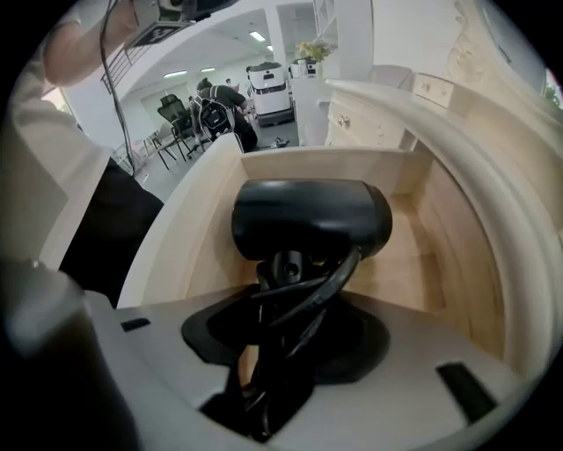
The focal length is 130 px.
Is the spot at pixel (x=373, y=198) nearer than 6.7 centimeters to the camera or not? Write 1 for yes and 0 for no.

0

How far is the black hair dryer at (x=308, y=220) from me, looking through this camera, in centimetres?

9.1 centimeters

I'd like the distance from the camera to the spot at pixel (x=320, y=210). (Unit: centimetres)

9.0 centimeters

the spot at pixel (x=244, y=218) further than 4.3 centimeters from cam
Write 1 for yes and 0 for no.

1

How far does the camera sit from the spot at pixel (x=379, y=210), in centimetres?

9.0 centimeters

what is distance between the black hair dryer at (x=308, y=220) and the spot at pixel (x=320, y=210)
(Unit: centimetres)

1.1 centimeters

